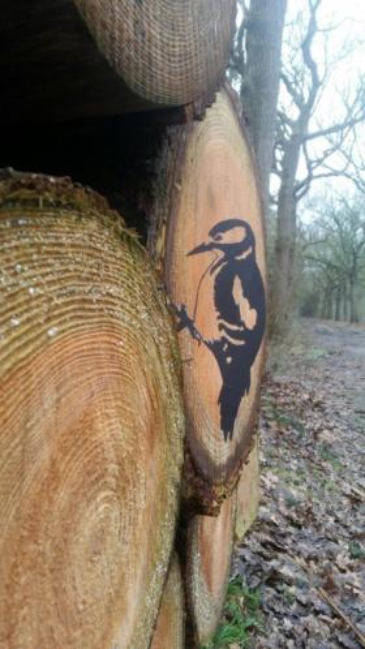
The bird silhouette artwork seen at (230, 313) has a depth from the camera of 36 in.
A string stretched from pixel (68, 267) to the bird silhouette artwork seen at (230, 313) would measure 13 in.
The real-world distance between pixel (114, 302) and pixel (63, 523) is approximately 6 in.
